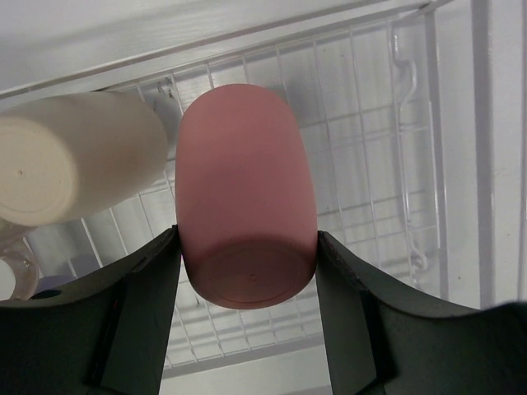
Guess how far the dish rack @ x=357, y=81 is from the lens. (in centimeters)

27.9 cm

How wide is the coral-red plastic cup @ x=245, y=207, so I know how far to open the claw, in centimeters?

5.6 cm

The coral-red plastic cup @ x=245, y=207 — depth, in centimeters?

11.9 cm

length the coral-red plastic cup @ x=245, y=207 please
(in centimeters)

9.9 cm

